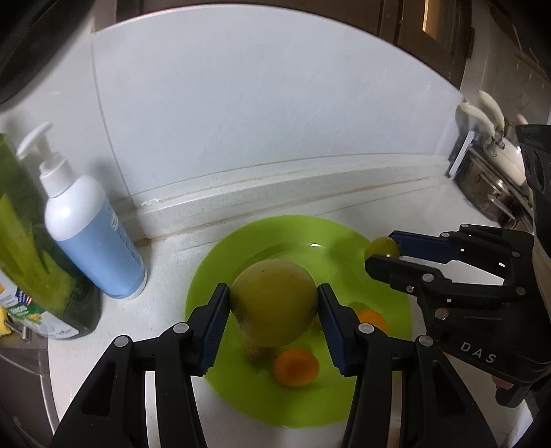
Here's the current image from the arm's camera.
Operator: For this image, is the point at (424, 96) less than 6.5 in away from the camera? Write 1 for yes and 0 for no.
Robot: 0
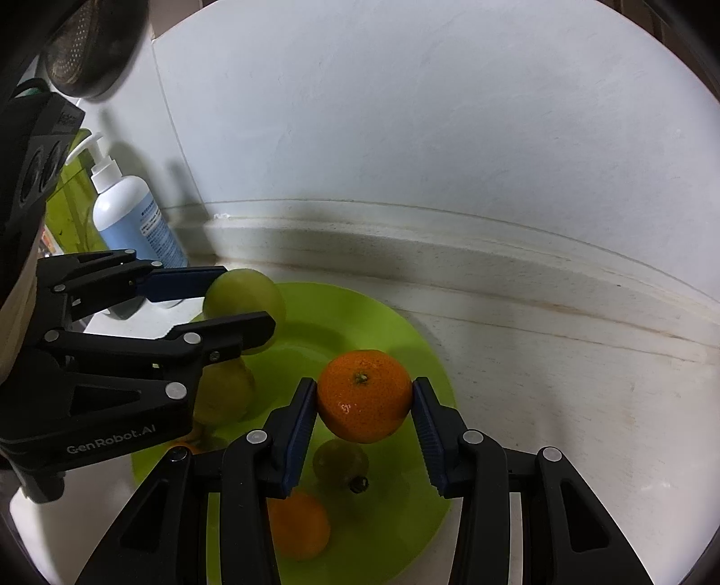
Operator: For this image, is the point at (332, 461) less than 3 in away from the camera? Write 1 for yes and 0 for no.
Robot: 0
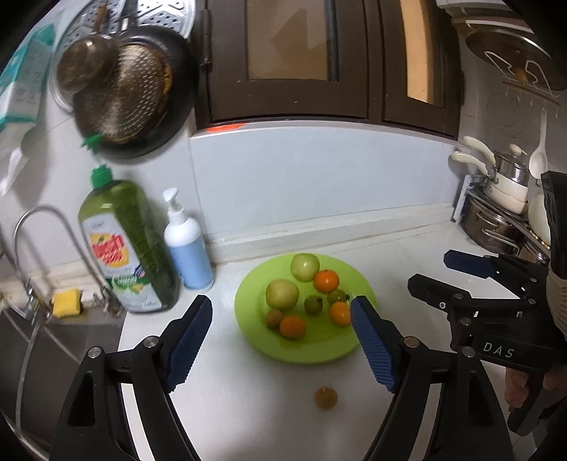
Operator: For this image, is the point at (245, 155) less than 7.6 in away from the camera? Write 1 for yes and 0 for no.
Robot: 0
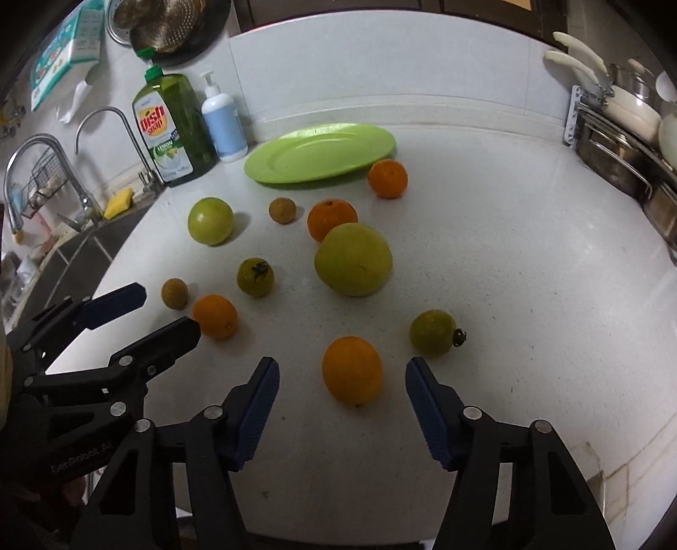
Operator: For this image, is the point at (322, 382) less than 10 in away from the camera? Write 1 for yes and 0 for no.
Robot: 1
